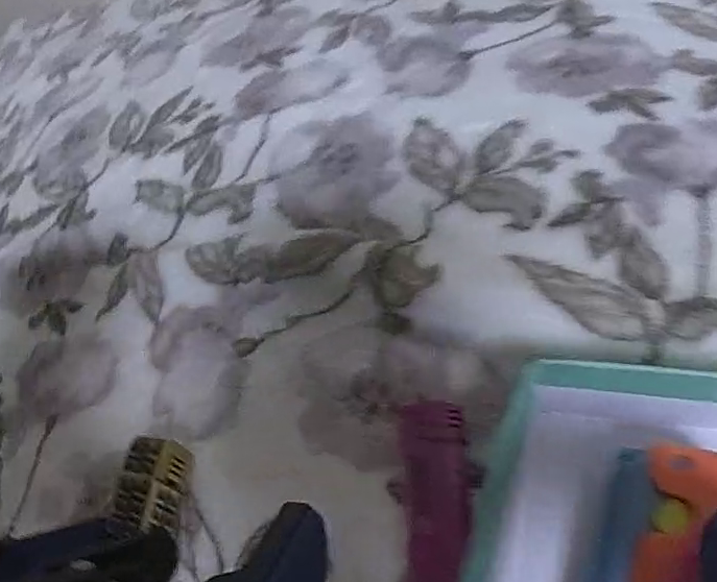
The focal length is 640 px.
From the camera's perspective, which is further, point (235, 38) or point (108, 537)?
point (235, 38)

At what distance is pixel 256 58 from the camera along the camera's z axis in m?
0.37

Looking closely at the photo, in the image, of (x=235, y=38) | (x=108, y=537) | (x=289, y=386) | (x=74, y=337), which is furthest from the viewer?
(x=235, y=38)

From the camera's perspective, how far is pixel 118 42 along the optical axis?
1.520ft

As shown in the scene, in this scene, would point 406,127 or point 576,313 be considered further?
point 406,127

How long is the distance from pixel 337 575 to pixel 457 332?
0.09m

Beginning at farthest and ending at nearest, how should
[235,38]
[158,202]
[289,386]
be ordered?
[235,38]
[158,202]
[289,386]

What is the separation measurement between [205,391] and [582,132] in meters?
0.19

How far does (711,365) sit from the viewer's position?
0.592 feet

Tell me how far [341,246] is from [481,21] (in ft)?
0.57

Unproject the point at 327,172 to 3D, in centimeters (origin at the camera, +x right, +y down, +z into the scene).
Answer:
(-1.5, -5.3, 29.0)

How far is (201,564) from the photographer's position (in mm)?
201

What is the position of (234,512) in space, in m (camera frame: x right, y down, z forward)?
(-0.045, 0.074, 0.209)

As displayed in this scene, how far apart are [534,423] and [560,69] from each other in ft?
0.62

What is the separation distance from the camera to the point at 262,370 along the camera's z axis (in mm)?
238

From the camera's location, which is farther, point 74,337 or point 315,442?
point 74,337

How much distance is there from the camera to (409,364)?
221 millimetres

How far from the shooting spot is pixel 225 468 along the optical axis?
0.22 meters

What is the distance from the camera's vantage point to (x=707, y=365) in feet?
0.59

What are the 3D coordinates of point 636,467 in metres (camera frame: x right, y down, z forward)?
(0.074, 0.048, 0.157)

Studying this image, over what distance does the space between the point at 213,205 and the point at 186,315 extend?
0.06 metres

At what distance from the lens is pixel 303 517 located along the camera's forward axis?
0.336ft
